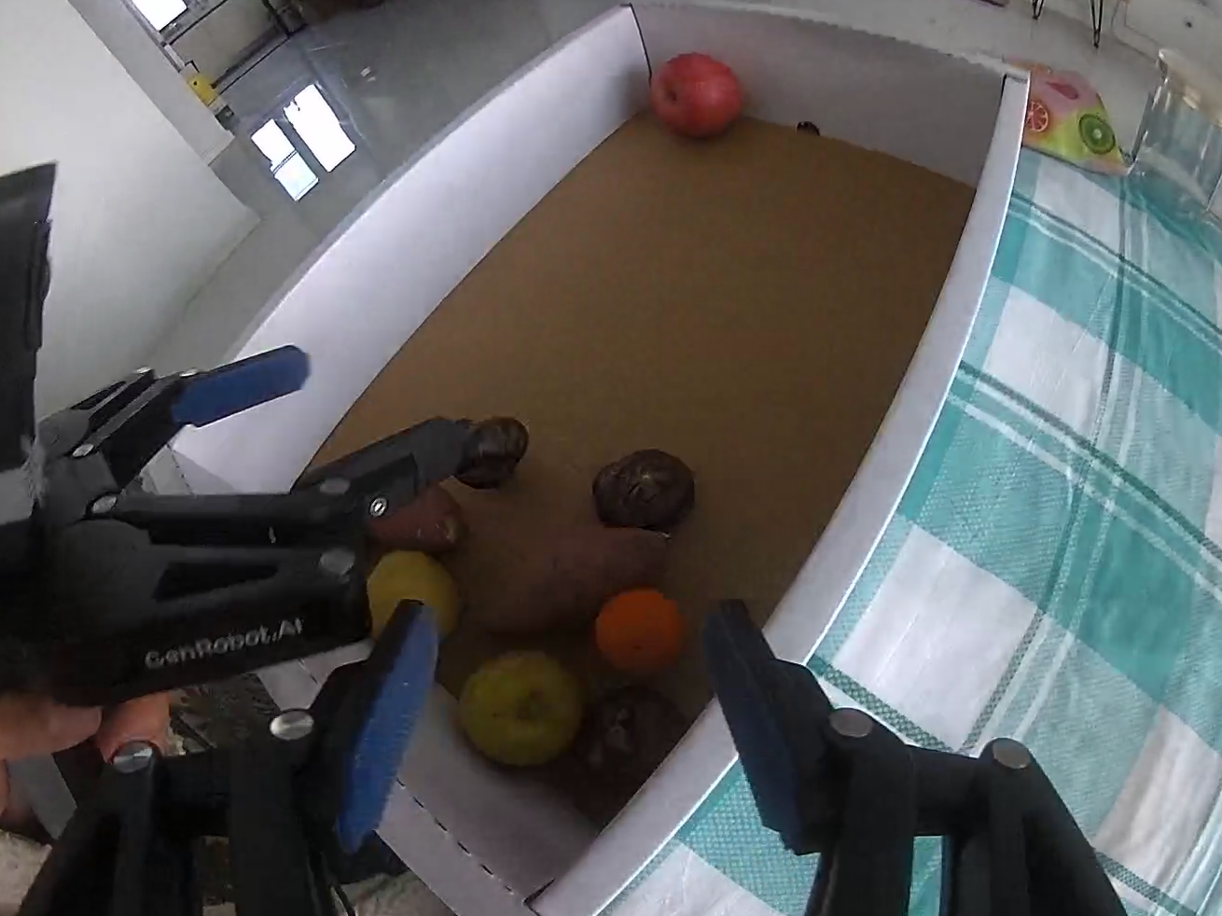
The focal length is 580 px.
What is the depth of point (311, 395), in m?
0.33
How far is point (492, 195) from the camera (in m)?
0.36
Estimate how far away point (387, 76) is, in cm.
211.0
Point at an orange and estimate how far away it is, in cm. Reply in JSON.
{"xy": [639, 629], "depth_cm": 21.8}
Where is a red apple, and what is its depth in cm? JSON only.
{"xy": [696, 94], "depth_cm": 33.6}
